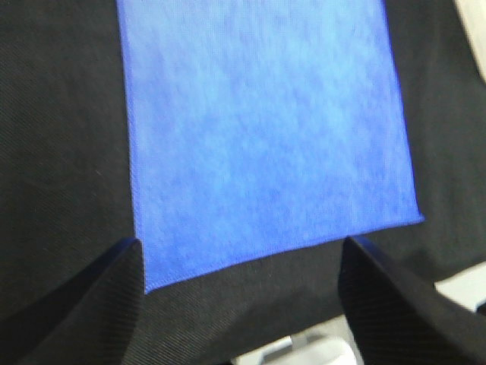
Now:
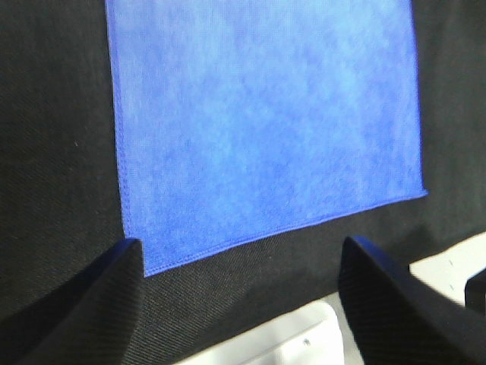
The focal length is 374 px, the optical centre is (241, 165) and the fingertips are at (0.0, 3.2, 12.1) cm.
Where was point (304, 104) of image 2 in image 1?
[296, 137]
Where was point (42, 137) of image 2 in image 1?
[71, 167]
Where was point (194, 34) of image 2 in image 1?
[196, 82]
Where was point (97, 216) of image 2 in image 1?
[114, 233]
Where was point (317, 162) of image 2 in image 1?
[310, 188]
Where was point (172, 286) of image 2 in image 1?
[179, 298]
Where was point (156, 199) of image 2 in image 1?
[164, 218]
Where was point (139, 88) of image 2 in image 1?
[150, 126]
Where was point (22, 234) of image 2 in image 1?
[51, 247]
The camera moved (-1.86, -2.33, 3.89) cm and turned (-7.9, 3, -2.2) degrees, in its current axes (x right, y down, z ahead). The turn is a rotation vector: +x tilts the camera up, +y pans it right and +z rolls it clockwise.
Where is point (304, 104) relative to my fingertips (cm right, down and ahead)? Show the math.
Match in image 1: (296, 137)
Lens distortion: small
With the camera's turn undone = (296, 137) rotated by (7.9, -3, 2.2) degrees = (279, 86)
Parallax in x = 279 - 304 = -25 px
Pixels from centre = 279 - 241 = 38 px
Depth = (focal length * move right - pixels from centre * move ahead) / parallax = (374 * (-1.86) - 38 * 3.89) / (-25) = (-695.64 - 147.82) / (-25) = -843.46 / (-25) = 33.7 cm
Right of the camera = (x - centre x) * depth / focal length = (304 - 241) * 33.7 / 374 = 5.7 cm
Down from the camera = (y - centre y) * depth / focal length = (104 - 165) * 33.7 / 374 = -5.5 cm
From the fingertips = (right, down, depth) - fingertips = (5.7, -5.5, 33.7) - (0.0, 3.2, 12.1) = (5.7, -8.7, 21.6) cm
If I closed now, would that point be between the fingertips? no
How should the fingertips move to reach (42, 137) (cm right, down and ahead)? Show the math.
Match in image 1: (71, 167)
Lens distortion: small
With the camera's turn undone = (71, 167) rotated by (7.9, -3, 2.2) degrees = (46, 107)
Parallax in y = 107 - 137 = -30 px
Pixels from centre = 107 - 165 = -58 px
Depth = (focal length * move down - pixels from centre * move ahead) / parallax = (374 * (-2.33) - (-58) * 3.89) / (-30) = (-871.42 - (-225.62)) / (-30) = -645.8 / (-30) = 21.5 cm
Right of the camera = (x - centre x) * depth / focal length = (42 - 241) * 21.5 / 374 = -11.4 cm
Down from the camera = (y - centre y) * depth / focal length = (137 - 165) * 21.5 / 374 = -1.6 cm
From the fingertips = (right, down, depth) - fingertips = (-11.4, -1.6, 21.5) - (0.0, 3.2, 12.1) = (-11.4, -4.8, 9.4) cm
If I closed now, would that point be between the fingertips? no
